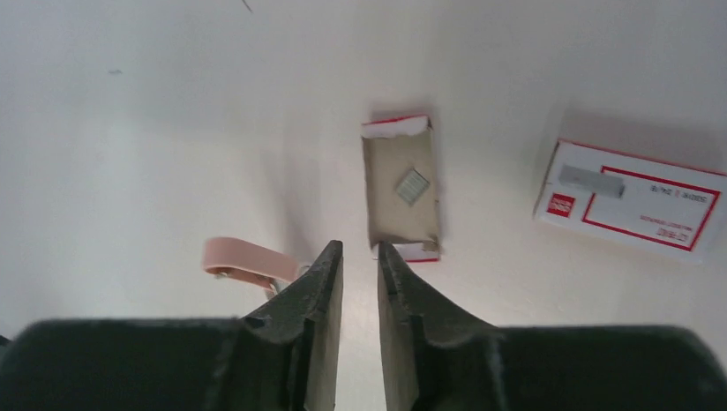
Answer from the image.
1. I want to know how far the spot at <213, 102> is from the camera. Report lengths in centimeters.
Roughly 26.2 centimeters from the viewpoint.
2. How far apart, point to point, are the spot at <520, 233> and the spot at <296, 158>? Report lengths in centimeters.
About 14.0 centimeters.
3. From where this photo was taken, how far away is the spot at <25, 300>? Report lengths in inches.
15.8 inches, roughly.
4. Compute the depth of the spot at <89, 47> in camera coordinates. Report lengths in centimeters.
Close to 30.6 centimeters.
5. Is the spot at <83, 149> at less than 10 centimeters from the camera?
no
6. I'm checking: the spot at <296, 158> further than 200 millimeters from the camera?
yes
